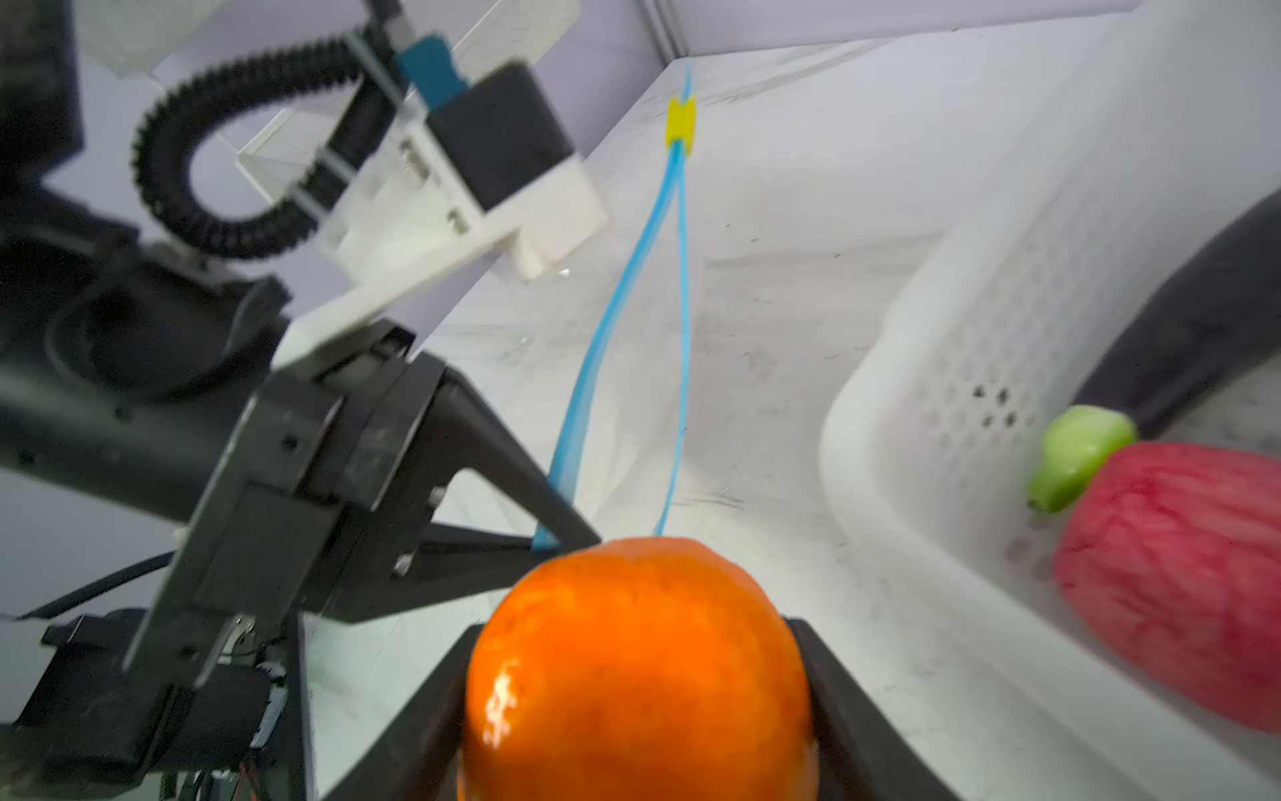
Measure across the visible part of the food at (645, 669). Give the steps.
Real span ≈ 5.1 cm
Edges: (469, 669), (803, 669)
Span in pixels = 803 - 469 = 334 px
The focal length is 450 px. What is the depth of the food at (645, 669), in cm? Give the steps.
Depth = focal length * real span / span in pixels = 450 * 5.1 / 334 = 6.9 cm
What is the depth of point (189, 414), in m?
0.10
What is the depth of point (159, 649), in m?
0.09
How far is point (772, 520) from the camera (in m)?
0.24
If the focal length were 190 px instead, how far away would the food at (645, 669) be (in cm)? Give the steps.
Depth = focal length * real span / span in pixels = 190 * 5.1 / 334 = 2.9 cm
